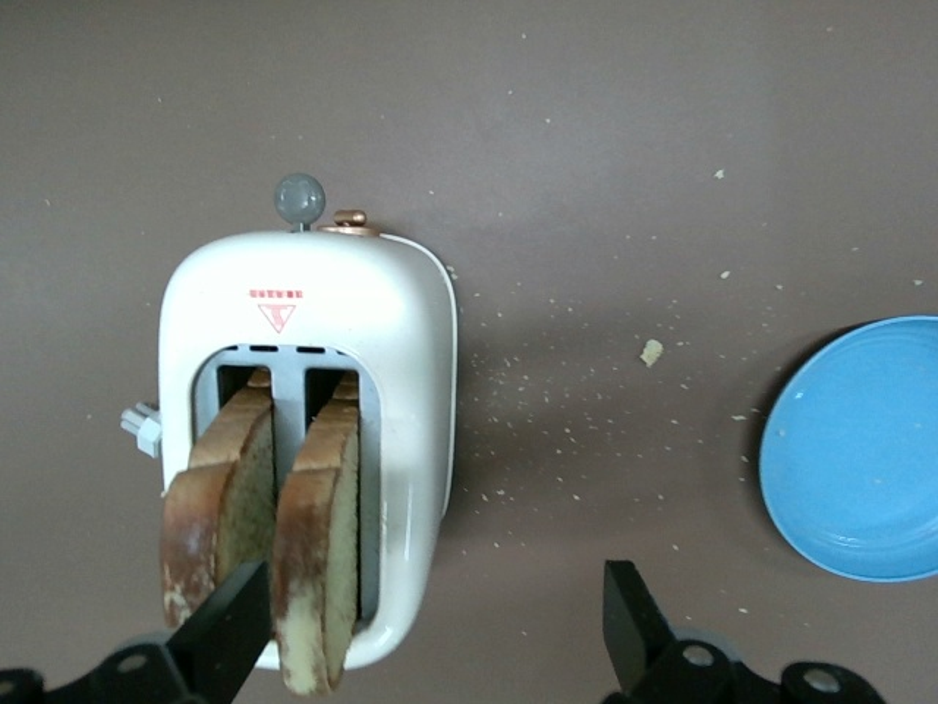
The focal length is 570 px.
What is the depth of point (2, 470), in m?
0.443
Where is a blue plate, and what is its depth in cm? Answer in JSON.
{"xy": [847, 461], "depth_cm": 41.8}
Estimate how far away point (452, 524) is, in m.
0.441
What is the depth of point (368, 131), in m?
0.391
